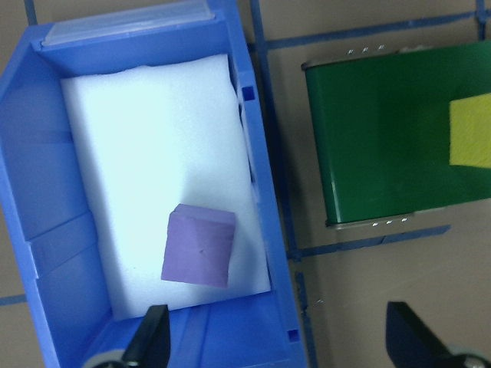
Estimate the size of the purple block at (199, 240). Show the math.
Actual span ≈ 7.4 cm
Edge pixels: (193, 283), (204, 207)
Span in pixels = √((204 - 193)² + (283 - 207)²) = 77 px
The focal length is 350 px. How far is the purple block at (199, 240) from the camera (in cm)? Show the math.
Depth = focal length · actual span / span in pixels = 350 · 7.4 / 77 = 33.6 cm
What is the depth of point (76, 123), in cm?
35.8
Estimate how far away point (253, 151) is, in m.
0.258
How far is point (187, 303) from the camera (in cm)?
37.8
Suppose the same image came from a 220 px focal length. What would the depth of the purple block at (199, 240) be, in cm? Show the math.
Depth = focal length · actual span / span in pixels = 220 · 7.4 / 77 = 21.1 cm
